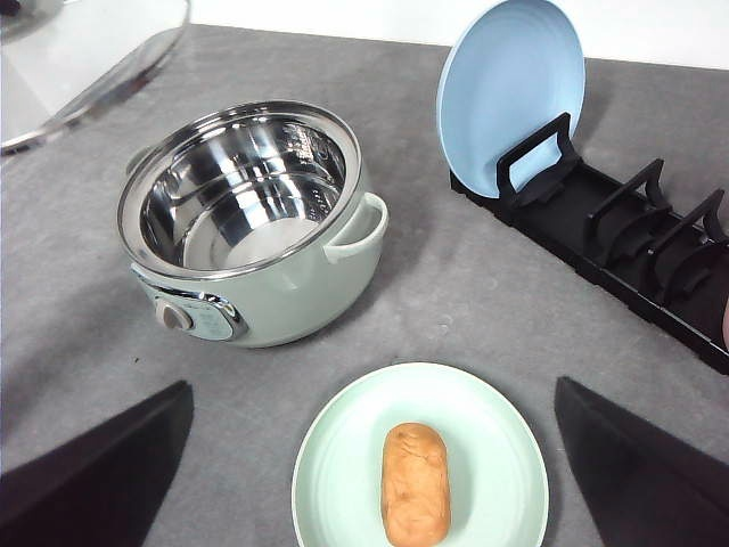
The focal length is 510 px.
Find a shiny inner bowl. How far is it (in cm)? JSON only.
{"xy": [242, 193], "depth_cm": 58.3}
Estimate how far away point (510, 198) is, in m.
0.558
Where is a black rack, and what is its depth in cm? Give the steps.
Location: (623, 238)
Endpoints: (585, 278), (661, 168)
Size in the image = sqrt((661 - 585)^2 + (278 - 168)^2) = 134 px
Real size: about 12.8 cm
Depth = focal length * real size / size in the image = 510 * 12.8 / 134 = 48.7 cm
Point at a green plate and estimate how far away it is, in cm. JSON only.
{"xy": [499, 492], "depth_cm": 40.5}
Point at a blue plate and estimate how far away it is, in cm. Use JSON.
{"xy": [513, 74], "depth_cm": 54.9}
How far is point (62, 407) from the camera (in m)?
0.526
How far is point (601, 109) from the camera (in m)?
0.660
